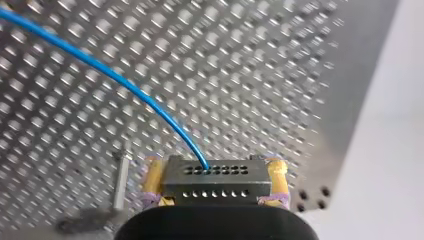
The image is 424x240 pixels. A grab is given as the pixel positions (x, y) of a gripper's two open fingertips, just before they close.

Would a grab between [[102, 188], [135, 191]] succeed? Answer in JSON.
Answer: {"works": true}

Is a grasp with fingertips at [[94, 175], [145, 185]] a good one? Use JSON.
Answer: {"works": true}

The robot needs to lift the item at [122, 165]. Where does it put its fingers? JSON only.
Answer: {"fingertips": [[105, 180], [135, 182]]}

